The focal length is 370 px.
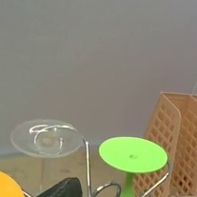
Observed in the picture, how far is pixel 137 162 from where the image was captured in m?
0.391

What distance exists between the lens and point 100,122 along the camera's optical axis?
1027mm

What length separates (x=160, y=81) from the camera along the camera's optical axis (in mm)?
1058

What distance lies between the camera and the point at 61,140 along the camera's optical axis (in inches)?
15.49

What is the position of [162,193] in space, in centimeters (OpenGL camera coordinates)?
(13.0, -19.6, -74.4)

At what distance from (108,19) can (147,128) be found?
0.878 ft

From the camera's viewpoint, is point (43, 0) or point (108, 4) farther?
point (108, 4)

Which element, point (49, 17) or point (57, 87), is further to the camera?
point (57, 87)

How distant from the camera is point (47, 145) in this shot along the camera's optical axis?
38.3 cm

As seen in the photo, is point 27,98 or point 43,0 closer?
point 43,0

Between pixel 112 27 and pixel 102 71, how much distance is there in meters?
0.117

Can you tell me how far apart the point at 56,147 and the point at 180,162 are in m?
0.494

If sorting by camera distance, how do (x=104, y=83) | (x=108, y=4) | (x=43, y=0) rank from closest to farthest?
1. (x=43, y=0)
2. (x=108, y=4)
3. (x=104, y=83)

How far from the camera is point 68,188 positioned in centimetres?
13.5

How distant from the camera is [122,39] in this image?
0.917 m

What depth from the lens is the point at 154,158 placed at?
0.398 m

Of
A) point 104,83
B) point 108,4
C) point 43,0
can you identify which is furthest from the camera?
point 104,83

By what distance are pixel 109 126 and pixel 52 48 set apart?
30.8cm

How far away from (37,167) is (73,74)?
0.230 m

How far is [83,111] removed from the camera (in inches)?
38.49

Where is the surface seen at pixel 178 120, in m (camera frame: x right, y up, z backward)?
(0.156, -0.042, -0.711)

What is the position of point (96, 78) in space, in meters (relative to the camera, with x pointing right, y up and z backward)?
(-0.002, 0.049, -0.943)

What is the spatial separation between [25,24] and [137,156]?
0.472m
